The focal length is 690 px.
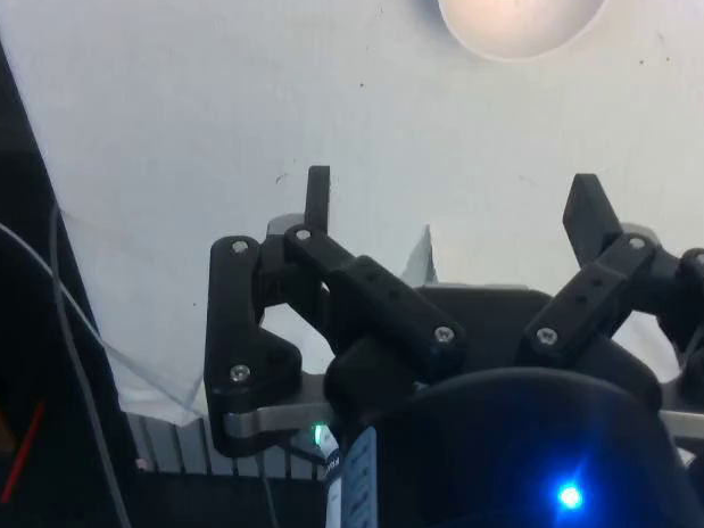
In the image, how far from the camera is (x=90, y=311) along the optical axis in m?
0.829

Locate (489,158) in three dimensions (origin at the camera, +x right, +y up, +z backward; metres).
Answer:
(0.126, 0.096, -0.636)

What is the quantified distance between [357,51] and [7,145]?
40.5 centimetres

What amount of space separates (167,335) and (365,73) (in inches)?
16.61

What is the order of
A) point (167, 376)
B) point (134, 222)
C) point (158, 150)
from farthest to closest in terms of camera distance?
1. point (167, 376)
2. point (134, 222)
3. point (158, 150)

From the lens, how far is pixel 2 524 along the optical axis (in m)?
1.008

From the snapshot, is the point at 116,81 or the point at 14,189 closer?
the point at 116,81

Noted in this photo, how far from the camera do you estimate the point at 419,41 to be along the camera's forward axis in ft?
1.841

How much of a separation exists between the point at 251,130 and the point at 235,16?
104mm

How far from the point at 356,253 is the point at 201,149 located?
7.46 inches

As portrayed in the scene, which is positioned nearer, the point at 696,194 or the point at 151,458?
the point at 696,194

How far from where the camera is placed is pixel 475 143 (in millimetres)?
626

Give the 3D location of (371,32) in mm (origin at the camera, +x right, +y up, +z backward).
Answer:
(15, 184, -558)

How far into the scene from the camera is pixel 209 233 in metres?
0.718

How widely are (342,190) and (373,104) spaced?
0.323ft

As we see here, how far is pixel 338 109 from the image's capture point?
608mm

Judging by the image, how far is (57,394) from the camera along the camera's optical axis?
43.88 inches

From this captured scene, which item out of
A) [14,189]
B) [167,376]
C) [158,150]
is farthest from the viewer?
[167,376]

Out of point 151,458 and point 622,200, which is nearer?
point 622,200

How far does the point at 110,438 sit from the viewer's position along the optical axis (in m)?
1.012

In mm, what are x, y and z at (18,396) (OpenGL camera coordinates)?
(-520, -207, -1090)

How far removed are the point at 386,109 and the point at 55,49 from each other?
0.916 feet

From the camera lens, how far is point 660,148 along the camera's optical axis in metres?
0.621
